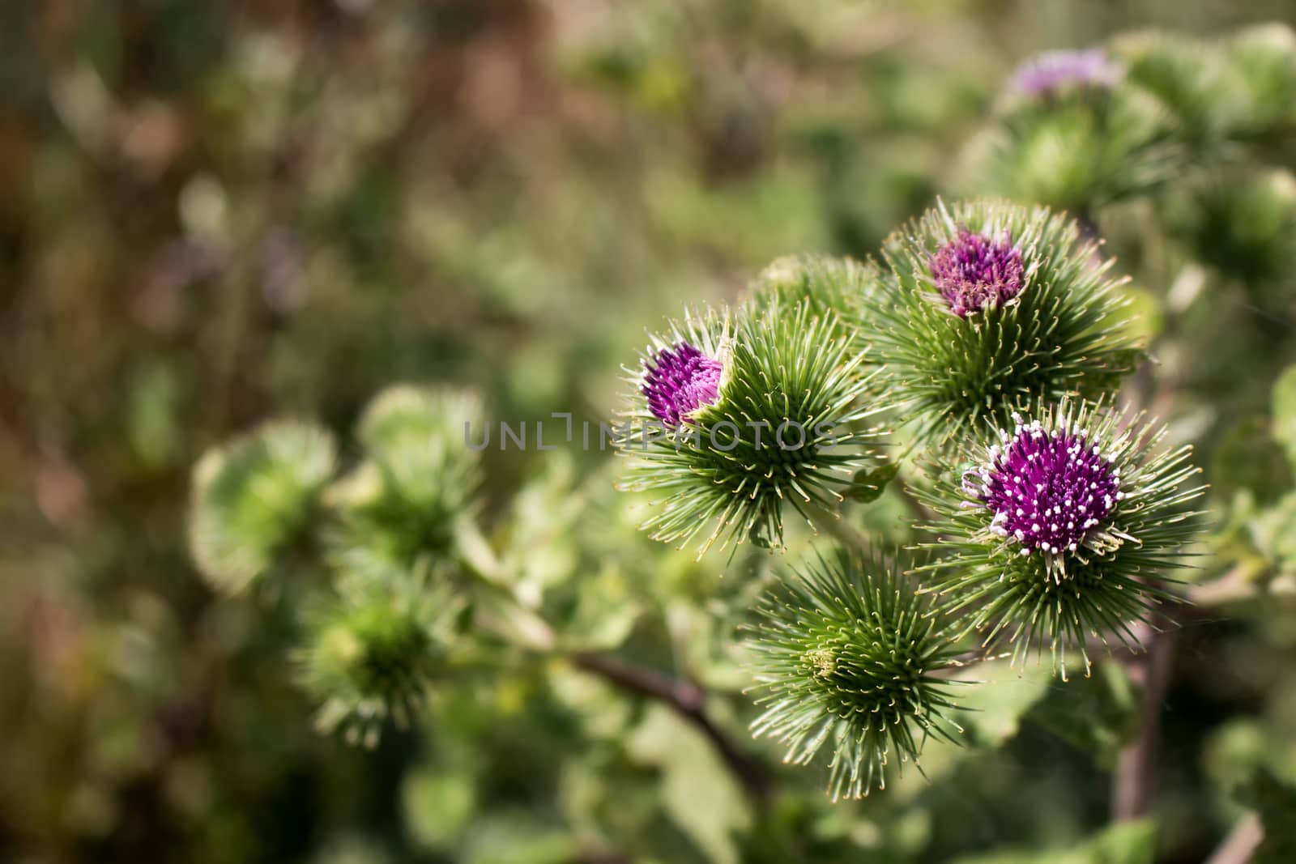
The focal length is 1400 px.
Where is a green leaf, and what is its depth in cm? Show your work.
Pixel: (1093, 712)
Endpoints: (1028, 719), (1138, 706)
Size in pixels = √((1138 - 1028)² + (719 - 706)²) = 111 px
Physical size ≈ 1.6 cm
Distance = focal length · physical size / size in pixels = 1400 · 1.6 / 111 = 20.2 cm
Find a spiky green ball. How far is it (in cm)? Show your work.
Pixel: (1068, 508)
Endpoints: (936, 591), (1190, 464)
Size in pixels = √((1190 - 936)² + (591 - 464)²) = 284 px
Physical size ≈ 3.6 cm
Distance = focal length · physical size / size in pixels = 1400 · 3.6 / 284 = 17.7 cm
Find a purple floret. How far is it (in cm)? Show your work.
Pixel: (1045, 488)
Endpoints: (963, 482), (1124, 496)
Size in pixels = √((1124 - 963)² + (496 - 482)²) = 162 px
Physical size ≈ 2.0 cm
Distance = focal length · physical size / size in pixels = 1400 · 2.0 / 162 = 17.3 cm
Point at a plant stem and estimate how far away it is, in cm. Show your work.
Pixel: (1148, 736)
Endpoints: (1127, 819), (1159, 632)
Size in pixels = √((1159 - 1127)² + (819 - 632)²) = 190 px
Physical size ≈ 3.3 cm
Distance = focal length · physical size / size in pixels = 1400 · 3.3 / 190 = 24.3 cm
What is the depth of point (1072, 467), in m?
0.174
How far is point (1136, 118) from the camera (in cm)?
23.6
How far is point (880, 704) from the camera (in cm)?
18.6
